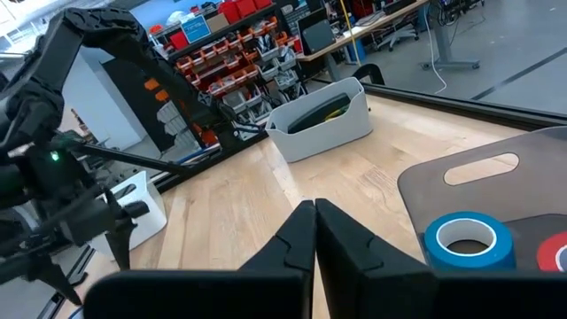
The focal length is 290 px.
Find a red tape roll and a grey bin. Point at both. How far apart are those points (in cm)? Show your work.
Red tape roll: at (552, 251), depth: about 19.6 cm
Grey bin: at (302, 144), depth: about 53.6 cm
Offset across the image: about 17.8 cm
Depth offset = 53.6 - 19.6 = 34.0 cm
Distance = sqrt(offset across the image^2 + depth offset^2) = sqrt(17.8^2 + 34.0^2) = 38.4 cm
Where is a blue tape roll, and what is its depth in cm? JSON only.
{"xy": [463, 225], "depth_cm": 24.3}
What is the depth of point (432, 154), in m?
0.396
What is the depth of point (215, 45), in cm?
219.1
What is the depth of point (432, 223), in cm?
25.3
